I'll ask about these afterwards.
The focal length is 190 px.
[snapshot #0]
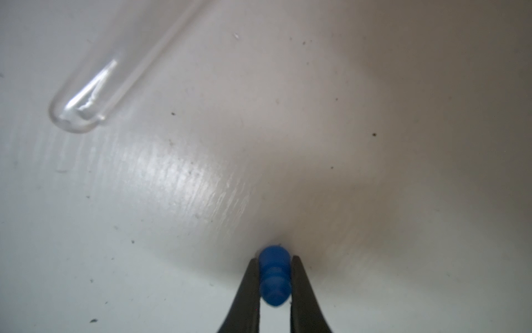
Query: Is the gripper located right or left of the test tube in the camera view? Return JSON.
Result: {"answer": "right"}
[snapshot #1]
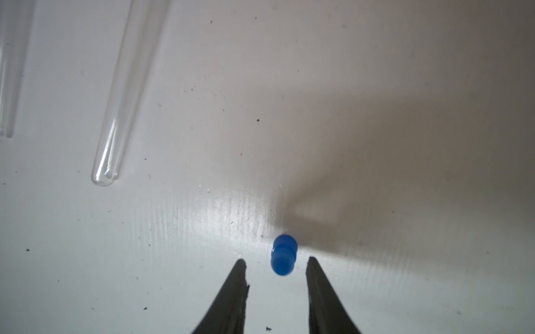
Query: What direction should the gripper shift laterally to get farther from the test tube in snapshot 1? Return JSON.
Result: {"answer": "right"}
